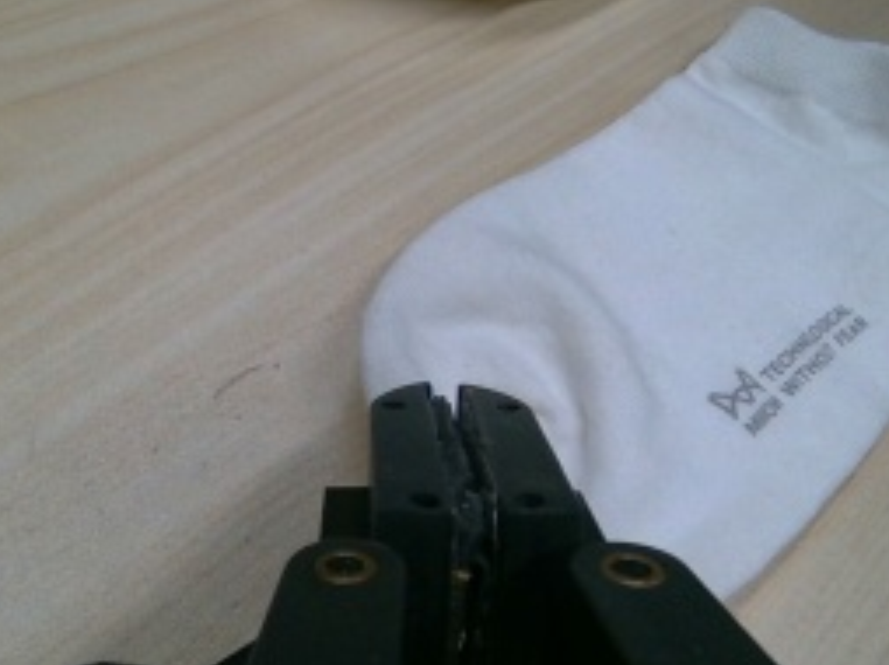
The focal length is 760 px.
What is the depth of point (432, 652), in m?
0.075
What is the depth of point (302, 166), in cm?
14.9
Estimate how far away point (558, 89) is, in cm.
17.4
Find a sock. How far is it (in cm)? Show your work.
Pixel: (708, 285)
Edges: (609, 127), (881, 429)
Apparent size = sqrt((881 - 609)^2 + (429 - 127)^2) = 406 px
Physical size ≈ 8.2 cm
Depth = focal length * physical size / apparent size = 760 * 8.2 / 406 = 15.3 cm
